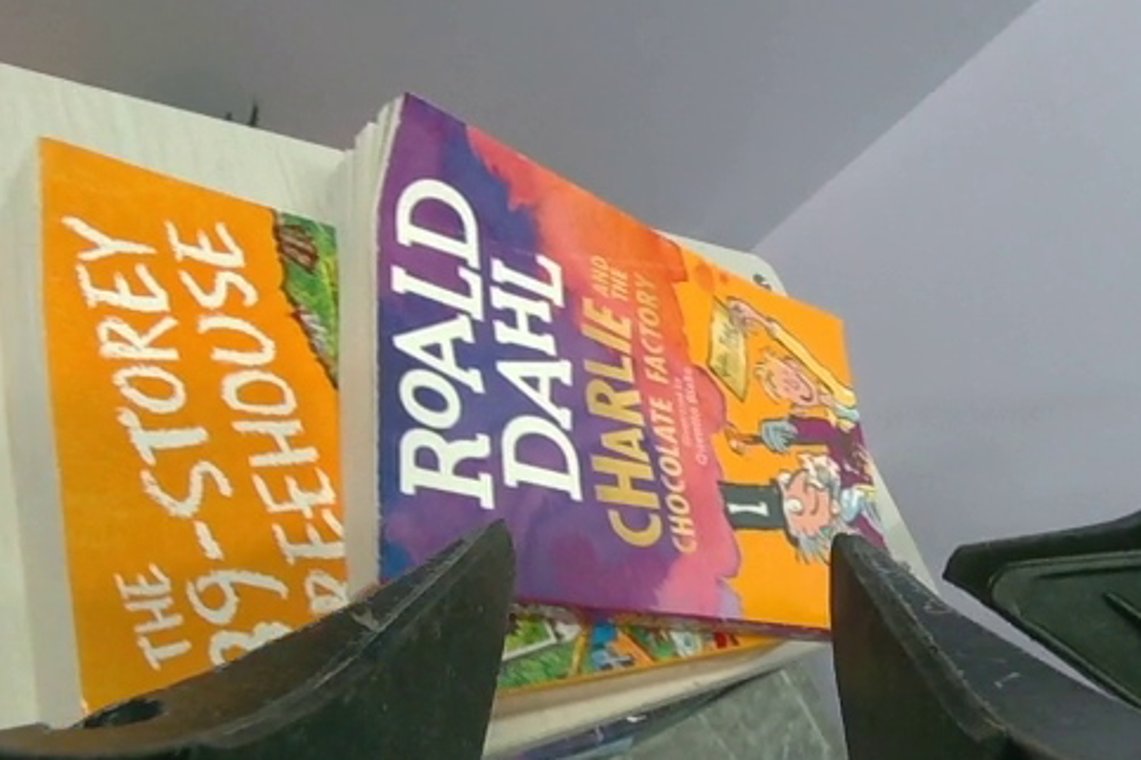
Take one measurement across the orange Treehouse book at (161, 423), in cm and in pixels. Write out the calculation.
True span ≈ 5.7 cm
Endpoints: (48, 426), (337, 419)
Span in pixels = √((337 - 48)² + (426 - 419)²) = 289 px
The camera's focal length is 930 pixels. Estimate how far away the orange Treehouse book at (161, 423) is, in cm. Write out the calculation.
Depth = focal length × true span / span in pixels = 930 × 5.7 / 289 = 18.3 cm
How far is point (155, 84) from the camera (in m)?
0.509
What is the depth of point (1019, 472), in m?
0.822
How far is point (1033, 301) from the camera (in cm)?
80.5
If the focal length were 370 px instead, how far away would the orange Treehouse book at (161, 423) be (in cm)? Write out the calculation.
Depth = focal length × true span / span in pixels = 370 × 5.7 / 289 = 7.3 cm
